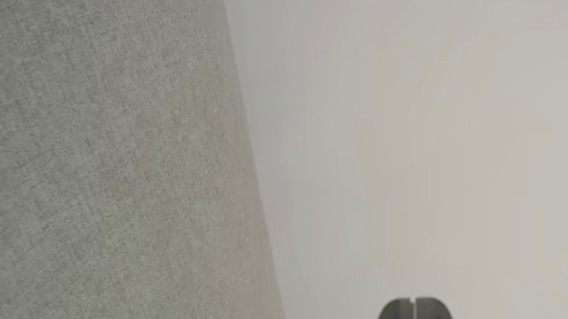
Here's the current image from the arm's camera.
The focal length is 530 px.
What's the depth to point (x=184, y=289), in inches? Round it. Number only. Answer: 12
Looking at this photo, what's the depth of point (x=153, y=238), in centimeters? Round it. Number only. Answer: 28
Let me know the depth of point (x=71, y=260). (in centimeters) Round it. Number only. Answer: 22
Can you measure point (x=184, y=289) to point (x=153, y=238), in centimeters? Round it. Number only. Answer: 4
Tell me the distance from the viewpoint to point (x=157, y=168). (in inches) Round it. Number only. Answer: 12
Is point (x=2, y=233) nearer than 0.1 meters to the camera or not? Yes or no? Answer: No.
